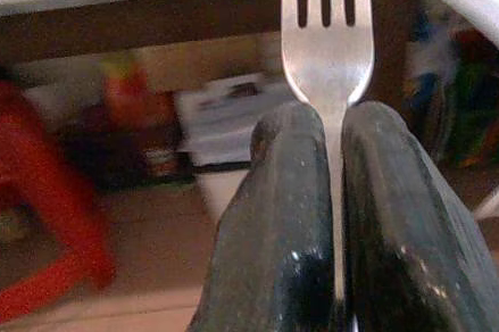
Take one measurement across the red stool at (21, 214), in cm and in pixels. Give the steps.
Actual size ≈ 45.3 cm
Edges: (21, 96), (21, 314)
Apparent size = 314 − 96 = 218 px
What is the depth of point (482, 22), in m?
0.46
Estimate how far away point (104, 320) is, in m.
0.98
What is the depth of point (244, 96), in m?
1.16
